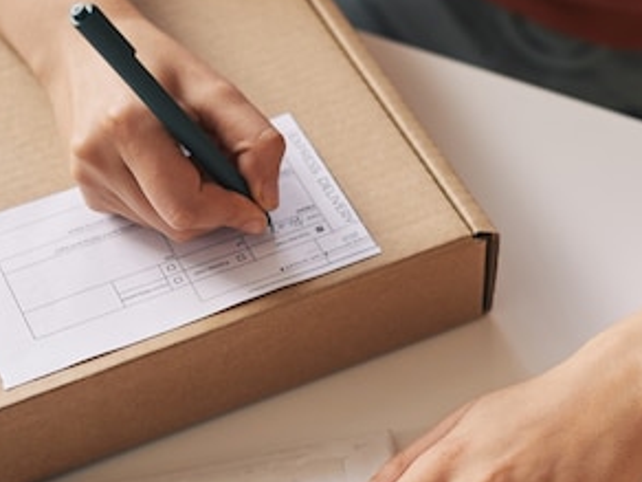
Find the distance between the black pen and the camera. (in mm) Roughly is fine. 918
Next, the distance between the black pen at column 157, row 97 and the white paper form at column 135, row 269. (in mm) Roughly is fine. 85
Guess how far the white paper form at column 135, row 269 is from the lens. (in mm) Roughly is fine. 955
